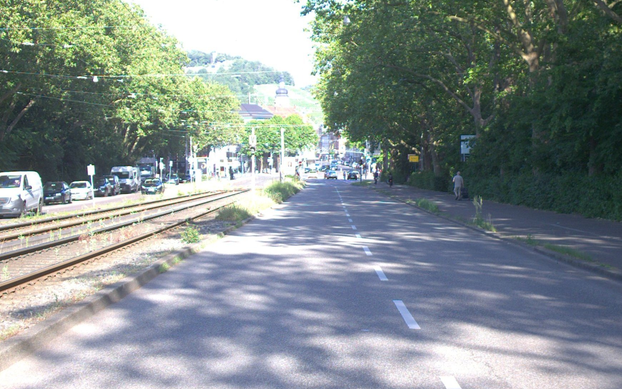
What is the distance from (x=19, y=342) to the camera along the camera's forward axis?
411 inches

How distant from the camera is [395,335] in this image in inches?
484

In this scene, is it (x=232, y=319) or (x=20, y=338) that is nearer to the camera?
(x=20, y=338)

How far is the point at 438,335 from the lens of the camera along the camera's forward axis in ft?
40.1

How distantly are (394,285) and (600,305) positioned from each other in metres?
3.49

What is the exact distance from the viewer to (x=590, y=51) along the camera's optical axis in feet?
130

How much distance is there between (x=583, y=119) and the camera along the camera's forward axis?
124 ft

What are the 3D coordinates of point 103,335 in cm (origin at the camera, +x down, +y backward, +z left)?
(137, -1200, 203)

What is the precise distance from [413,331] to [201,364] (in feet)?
10.2

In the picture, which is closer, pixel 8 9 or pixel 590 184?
pixel 590 184

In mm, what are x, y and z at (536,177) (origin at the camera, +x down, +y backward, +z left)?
(-754, -54507, -10041)

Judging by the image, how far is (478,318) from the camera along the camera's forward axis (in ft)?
45.3

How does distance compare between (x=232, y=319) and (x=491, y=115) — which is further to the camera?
(x=491, y=115)

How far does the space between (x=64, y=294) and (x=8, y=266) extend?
6.24 m

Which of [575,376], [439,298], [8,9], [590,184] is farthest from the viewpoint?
[8,9]

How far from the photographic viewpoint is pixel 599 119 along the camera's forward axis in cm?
3803

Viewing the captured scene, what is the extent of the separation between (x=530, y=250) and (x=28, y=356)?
18812 mm

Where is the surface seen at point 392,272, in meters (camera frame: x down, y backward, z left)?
(1.28, -20.26, -1.36)

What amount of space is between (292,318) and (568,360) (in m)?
3.76

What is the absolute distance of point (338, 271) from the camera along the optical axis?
20.6 m

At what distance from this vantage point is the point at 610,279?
1954 cm

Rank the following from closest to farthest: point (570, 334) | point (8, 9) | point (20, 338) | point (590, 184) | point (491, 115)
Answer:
point (20, 338) → point (570, 334) → point (590, 184) → point (8, 9) → point (491, 115)

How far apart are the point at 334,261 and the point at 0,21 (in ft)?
131
